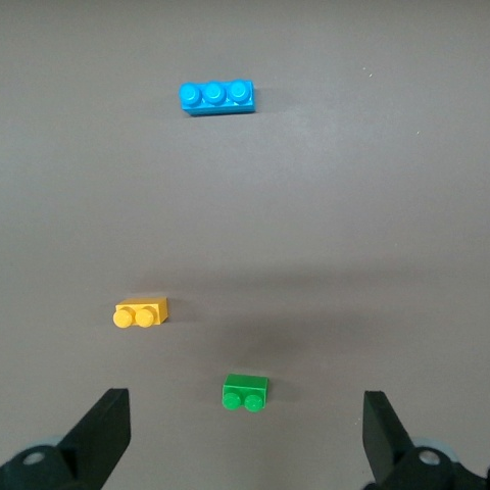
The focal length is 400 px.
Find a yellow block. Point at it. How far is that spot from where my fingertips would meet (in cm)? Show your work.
Where the fingertips would meet: at (248, 399), depth: about 16.4 cm
Yellow block: at (144, 311), depth: about 54.9 cm
Forward = object depth - fingertip depth = 54.9 - 16.4 = 38.5 cm
Right of the fingertips: about -16.9 cm
Down from the fingertips: about 2.4 cm
Straight-line distance = sqrt(forward^2 + right^2 + down^2) = sqrt(38.5^2 + (-16.9)^2 + 2.4^2) = 42.1 cm
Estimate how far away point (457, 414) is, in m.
0.60
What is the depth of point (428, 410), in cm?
60.3
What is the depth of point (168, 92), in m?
0.55
